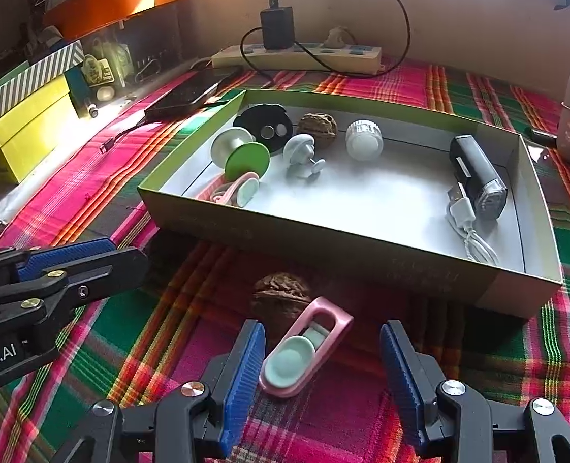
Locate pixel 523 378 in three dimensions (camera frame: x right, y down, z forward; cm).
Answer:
(11.5, 7.1, 10.6)

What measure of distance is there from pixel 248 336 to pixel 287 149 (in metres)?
0.152

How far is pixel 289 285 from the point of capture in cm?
13.5

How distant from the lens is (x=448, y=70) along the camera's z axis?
1.307 ft

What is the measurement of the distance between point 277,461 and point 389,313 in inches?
3.50

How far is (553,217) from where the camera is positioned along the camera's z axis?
174 millimetres

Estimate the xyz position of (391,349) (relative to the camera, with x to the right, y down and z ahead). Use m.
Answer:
(0.035, 0.039, 0.094)

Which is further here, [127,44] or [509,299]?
[127,44]

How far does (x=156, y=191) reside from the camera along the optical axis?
6.81 inches

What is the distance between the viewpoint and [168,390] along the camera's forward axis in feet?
0.425

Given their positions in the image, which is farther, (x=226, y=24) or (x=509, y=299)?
(x=226, y=24)

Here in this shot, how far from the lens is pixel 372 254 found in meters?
0.139

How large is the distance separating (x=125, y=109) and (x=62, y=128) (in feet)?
0.359

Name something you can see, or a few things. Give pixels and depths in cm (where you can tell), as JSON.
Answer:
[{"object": "white jar", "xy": [363, 139], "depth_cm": 21.3}, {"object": "cable", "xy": [463, 209]}, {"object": "shallow cardboard box", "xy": [515, 290], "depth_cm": 11.7}, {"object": "walnut", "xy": [318, 126], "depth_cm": 22.7}]

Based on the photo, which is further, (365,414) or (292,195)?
(292,195)

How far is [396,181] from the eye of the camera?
21.0 centimetres

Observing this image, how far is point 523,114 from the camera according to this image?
29.9cm

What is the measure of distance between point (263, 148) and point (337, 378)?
151 millimetres
